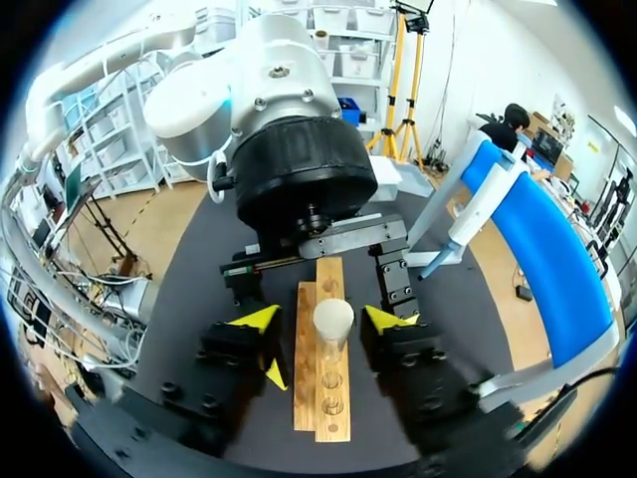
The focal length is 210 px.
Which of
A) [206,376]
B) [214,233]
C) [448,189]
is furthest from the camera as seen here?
[214,233]

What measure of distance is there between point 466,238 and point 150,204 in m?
2.670

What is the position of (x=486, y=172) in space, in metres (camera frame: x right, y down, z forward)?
(0.198, -0.072, 0.189)

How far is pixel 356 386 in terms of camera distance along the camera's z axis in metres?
0.236

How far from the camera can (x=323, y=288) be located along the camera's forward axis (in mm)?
260

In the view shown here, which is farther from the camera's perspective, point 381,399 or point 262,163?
point 381,399

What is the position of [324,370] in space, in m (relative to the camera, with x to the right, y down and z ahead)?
(0.003, 0.146, 0.187)

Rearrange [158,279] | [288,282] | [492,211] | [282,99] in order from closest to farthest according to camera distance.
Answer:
[282,99], [492,211], [288,282], [158,279]

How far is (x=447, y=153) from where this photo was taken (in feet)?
7.312

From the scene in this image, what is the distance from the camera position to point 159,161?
1710 mm

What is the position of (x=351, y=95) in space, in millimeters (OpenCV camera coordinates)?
(305, -1434, 1841)

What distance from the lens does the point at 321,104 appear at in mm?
137

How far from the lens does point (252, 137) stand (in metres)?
0.074

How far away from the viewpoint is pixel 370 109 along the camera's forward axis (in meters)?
1.934

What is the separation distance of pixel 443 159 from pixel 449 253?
2673mm

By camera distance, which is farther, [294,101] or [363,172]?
[294,101]

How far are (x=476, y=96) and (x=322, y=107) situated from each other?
2.836 meters

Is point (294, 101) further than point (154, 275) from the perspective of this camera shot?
No

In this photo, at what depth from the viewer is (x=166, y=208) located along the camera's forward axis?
1.720m

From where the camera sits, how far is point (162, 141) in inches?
6.58

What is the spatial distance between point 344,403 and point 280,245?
174 mm

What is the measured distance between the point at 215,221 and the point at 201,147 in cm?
30.7

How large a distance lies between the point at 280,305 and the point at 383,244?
0.251m
